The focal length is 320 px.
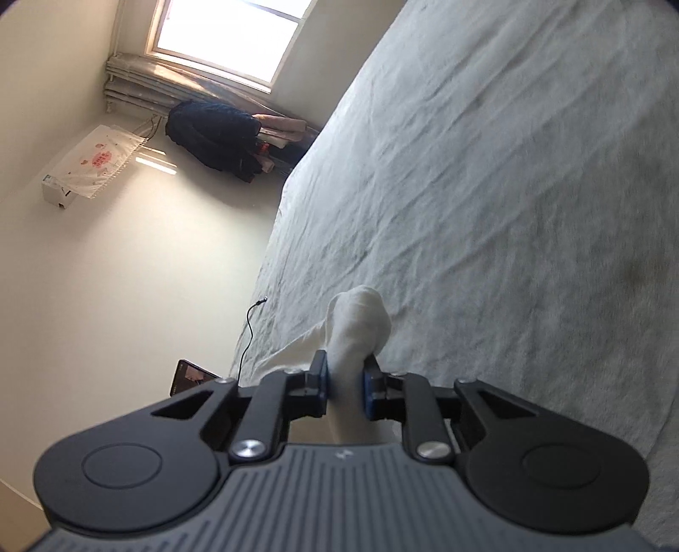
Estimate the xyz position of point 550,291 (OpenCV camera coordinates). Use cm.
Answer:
(11.6, 0.5, 14.8)

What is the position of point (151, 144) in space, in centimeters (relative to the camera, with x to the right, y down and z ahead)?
(-173.5, -126.0, 230.5)

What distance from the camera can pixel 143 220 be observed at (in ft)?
6.484

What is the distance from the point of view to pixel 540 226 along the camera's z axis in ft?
0.547

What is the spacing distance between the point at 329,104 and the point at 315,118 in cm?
18.5

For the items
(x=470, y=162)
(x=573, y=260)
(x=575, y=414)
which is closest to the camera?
(x=575, y=414)

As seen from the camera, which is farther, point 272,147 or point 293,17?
point 272,147

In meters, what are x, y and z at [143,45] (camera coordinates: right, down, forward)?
(-1.813, -2.164, 1.822)

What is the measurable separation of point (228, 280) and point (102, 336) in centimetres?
96.8

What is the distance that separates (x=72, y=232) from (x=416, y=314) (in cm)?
241.1

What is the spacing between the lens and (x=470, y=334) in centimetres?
19.6

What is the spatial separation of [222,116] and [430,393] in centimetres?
264.9

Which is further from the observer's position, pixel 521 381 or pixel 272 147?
pixel 272 147

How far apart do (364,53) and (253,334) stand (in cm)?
217.6

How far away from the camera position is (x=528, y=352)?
5.85 inches

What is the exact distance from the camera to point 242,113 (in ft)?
7.139

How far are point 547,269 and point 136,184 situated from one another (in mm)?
2732

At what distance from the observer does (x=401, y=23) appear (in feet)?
2.842

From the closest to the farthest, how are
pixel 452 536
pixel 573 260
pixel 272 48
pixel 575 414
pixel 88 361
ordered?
pixel 452 536 < pixel 575 414 < pixel 573 260 < pixel 88 361 < pixel 272 48

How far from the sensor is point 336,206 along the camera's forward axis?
661mm

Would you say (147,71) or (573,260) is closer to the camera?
(573,260)

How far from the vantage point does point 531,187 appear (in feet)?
0.600

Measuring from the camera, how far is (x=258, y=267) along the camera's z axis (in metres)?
2.298
